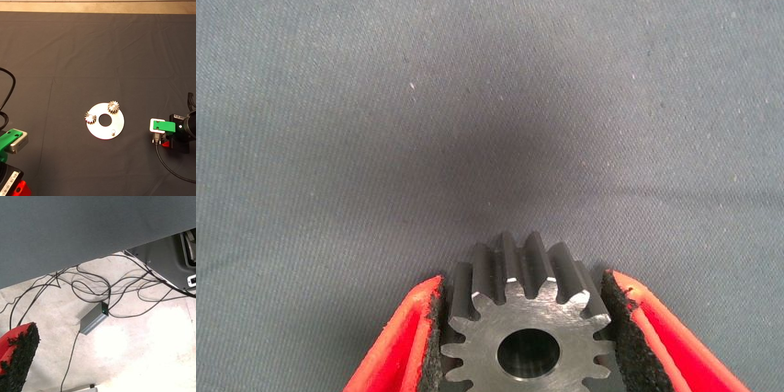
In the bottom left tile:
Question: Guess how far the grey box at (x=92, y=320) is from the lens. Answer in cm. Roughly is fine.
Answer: ~144 cm

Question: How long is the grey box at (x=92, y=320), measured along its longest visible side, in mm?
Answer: ~237 mm

